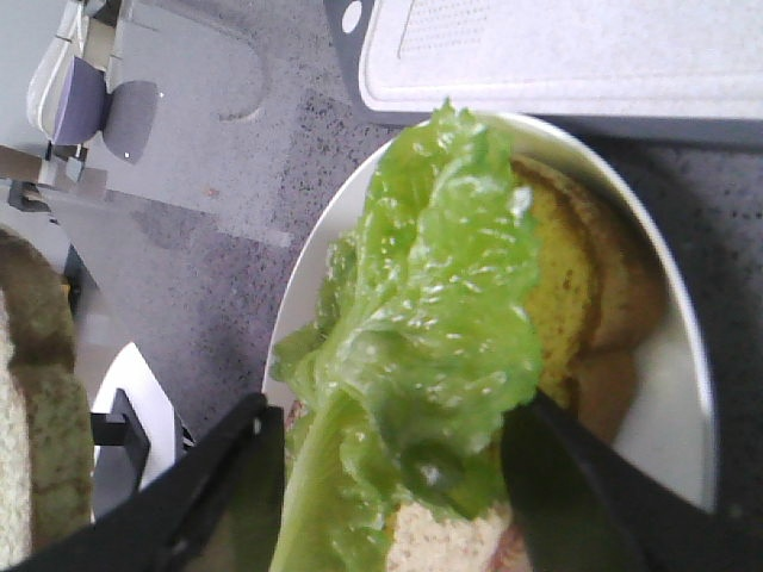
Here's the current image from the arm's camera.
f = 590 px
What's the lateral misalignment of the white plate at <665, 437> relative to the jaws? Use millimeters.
58 millimeters right

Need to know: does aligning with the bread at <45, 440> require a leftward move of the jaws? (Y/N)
Y

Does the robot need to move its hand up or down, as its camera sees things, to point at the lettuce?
up

